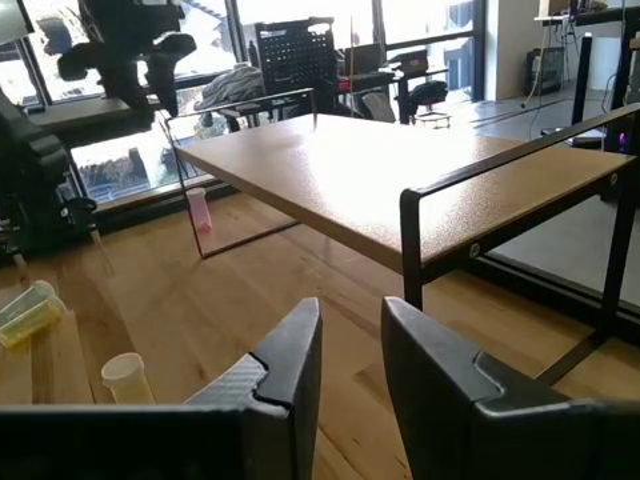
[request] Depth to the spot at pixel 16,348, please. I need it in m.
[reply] Around 0.431m
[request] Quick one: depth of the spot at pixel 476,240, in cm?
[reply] Around 21.0cm
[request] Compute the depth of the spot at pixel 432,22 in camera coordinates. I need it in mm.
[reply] Around 4846mm
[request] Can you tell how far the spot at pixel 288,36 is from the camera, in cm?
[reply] Around 227.2cm
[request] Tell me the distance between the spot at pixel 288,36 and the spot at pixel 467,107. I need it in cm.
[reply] Around 350.6cm
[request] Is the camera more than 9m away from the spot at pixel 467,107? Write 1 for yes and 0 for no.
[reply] 0
